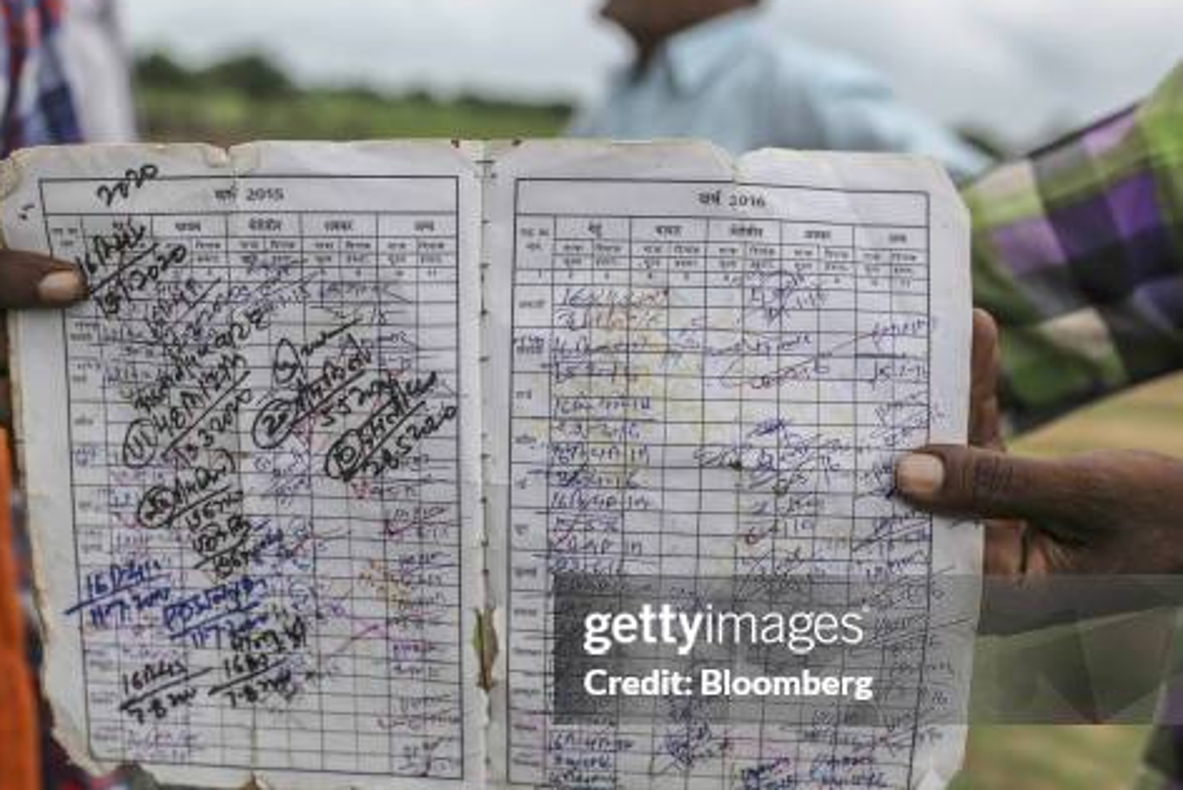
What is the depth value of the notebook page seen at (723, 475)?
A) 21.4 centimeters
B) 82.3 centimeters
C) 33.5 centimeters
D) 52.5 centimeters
D
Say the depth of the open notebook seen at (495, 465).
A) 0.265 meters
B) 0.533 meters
B
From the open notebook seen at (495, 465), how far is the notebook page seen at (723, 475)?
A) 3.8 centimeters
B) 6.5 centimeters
B
